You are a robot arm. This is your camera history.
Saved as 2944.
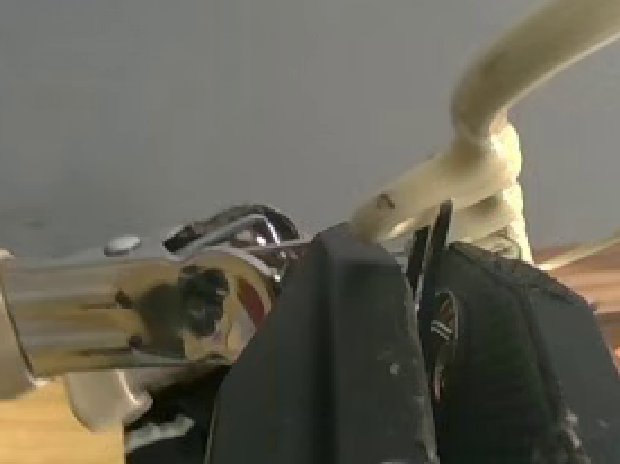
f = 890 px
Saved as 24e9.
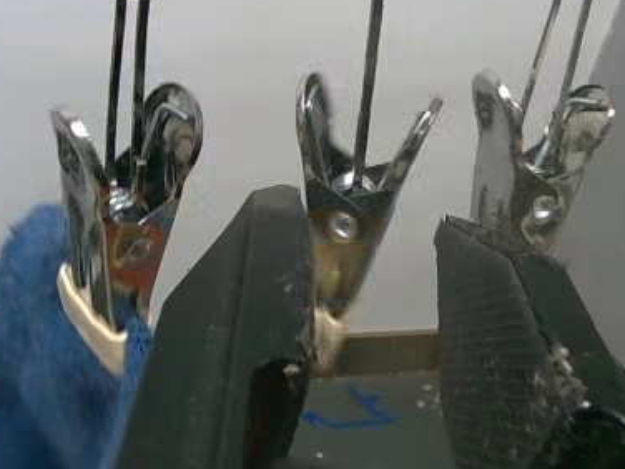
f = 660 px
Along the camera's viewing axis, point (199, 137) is 5 inches out.
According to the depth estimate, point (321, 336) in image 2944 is 3 inches from the camera.
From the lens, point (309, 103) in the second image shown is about 7 inches away.
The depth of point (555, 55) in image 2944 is 3 inches.
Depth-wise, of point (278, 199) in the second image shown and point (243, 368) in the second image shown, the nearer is point (243, 368) in the second image shown.
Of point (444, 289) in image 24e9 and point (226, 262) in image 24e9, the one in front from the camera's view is point (226, 262) in image 24e9.
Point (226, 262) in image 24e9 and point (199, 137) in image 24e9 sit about 2 inches from each other.
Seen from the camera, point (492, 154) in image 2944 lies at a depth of 4 inches.
